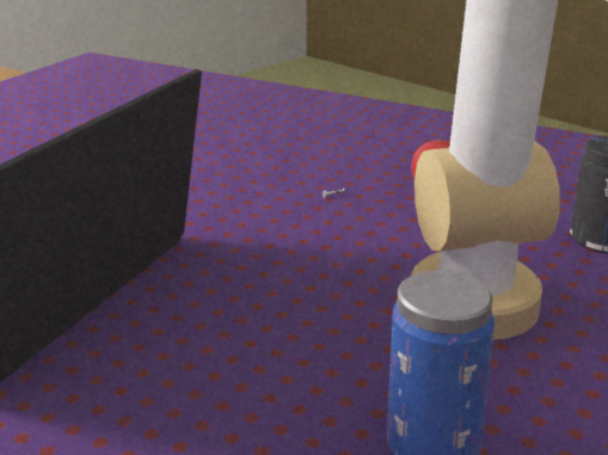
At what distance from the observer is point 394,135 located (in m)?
1.31

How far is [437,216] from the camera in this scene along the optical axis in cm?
78.3

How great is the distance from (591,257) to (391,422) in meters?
0.41

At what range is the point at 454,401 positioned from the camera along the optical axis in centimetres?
61.3

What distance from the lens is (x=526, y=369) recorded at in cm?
77.0

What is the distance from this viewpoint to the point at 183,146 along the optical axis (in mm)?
906

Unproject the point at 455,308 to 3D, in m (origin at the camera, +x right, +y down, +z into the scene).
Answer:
(0.107, 0.057, 0.595)

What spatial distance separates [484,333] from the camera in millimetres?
600

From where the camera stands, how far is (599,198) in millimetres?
937

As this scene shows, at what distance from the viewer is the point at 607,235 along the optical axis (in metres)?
0.95

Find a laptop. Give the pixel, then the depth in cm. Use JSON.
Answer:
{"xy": [32, 248], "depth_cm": 71.4}

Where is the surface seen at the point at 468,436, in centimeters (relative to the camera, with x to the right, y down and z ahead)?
(12.3, 15.6, 63.4)
